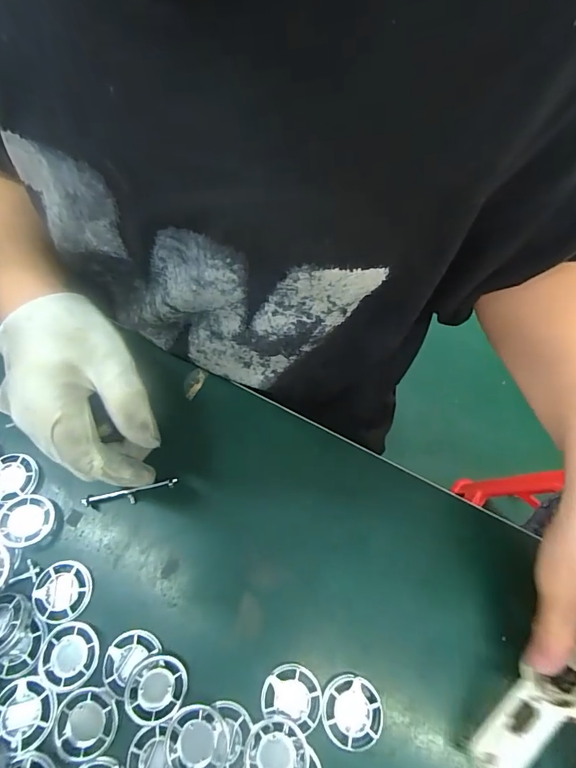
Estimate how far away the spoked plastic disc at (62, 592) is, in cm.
29.2
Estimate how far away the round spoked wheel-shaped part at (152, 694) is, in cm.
26.5
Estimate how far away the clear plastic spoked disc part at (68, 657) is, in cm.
27.3
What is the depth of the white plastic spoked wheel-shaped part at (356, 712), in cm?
26.8
